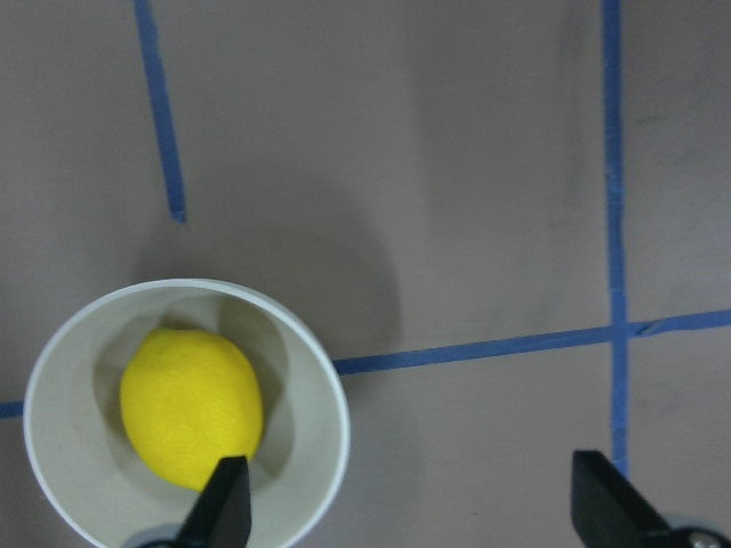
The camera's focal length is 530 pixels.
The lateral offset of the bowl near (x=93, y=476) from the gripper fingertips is 156 mm to the left.
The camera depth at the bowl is 277 mm.
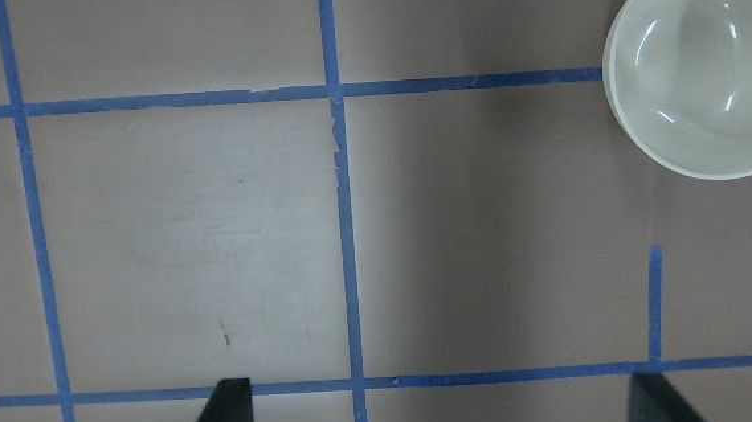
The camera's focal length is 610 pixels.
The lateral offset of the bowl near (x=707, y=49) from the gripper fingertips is 222 mm to the right.
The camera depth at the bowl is 455 mm.
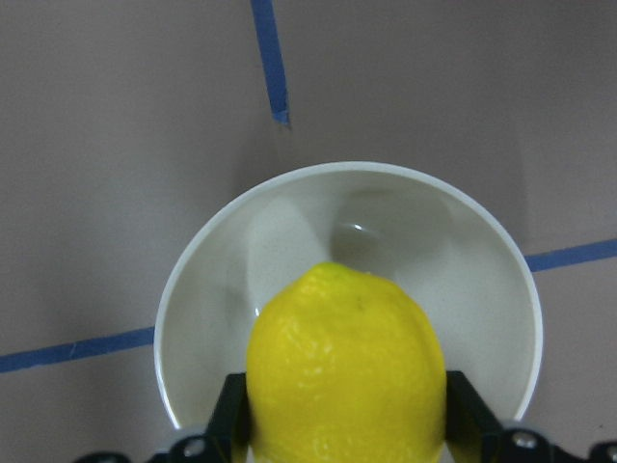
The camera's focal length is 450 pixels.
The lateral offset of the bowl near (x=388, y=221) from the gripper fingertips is 29 mm to the right.
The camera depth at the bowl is 235 mm.
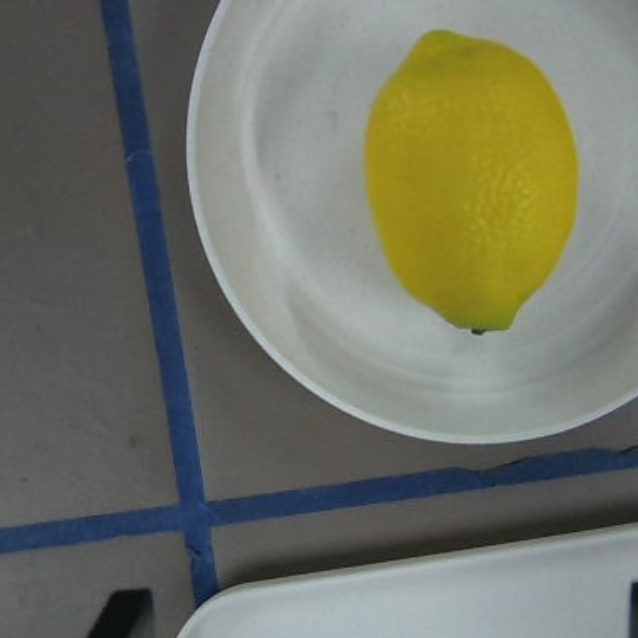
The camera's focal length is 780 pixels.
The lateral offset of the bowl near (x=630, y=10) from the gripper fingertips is 94 mm to the right.
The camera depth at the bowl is 274 mm.
